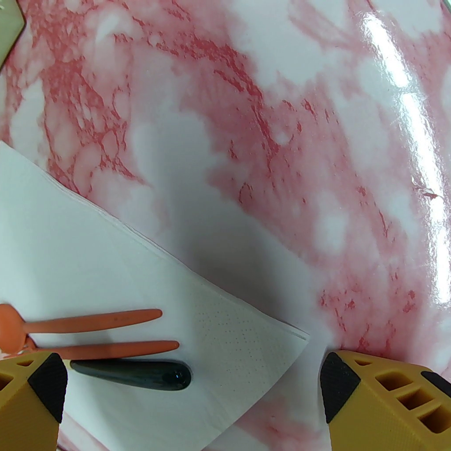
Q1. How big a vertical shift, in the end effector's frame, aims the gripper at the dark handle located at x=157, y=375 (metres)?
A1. 0.030 m down

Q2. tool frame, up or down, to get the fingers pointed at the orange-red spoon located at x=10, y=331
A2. down

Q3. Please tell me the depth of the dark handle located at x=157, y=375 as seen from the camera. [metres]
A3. 0.118 m

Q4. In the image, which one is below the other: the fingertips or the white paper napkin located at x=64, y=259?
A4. the fingertips

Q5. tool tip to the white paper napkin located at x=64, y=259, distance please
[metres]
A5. 0.082 m

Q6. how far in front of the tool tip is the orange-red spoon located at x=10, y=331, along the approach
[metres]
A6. 0.068 m

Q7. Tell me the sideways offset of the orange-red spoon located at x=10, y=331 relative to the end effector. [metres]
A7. 0.127 m to the left

